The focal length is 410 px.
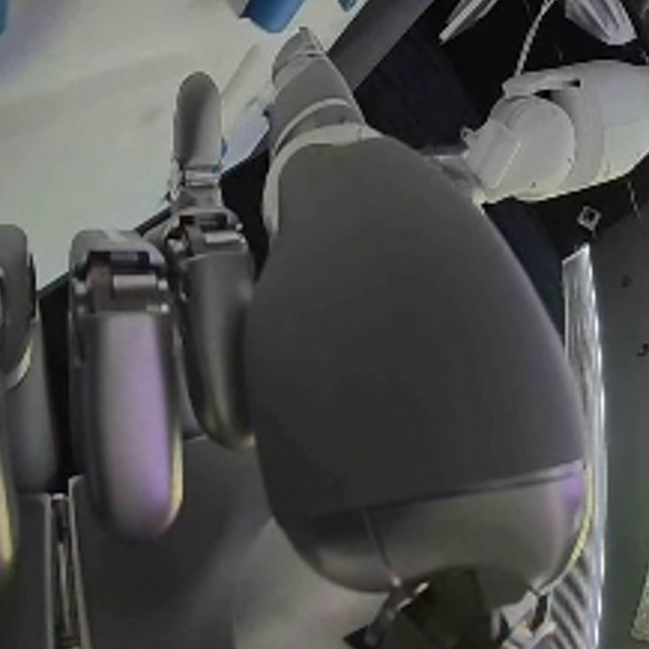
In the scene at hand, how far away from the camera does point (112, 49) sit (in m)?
0.136

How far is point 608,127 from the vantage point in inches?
14.50

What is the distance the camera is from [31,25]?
9.3 cm

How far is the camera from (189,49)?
184 mm

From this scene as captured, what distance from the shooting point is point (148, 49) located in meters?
0.156

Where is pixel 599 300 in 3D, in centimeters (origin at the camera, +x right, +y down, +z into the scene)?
(207.4, -2.9, 272.4)

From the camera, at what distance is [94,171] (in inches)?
8.42

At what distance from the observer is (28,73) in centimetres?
10.9

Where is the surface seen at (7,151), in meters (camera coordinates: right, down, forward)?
(-0.137, -0.053, 0.132)

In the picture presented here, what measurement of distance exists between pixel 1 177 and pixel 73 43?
7.0cm

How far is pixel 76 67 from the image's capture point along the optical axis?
0.128 metres

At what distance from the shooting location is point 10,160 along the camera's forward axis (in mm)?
139

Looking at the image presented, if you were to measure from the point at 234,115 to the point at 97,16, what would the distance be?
8.44 inches

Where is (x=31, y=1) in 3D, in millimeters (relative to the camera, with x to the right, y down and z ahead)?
(-92, -76, 86)
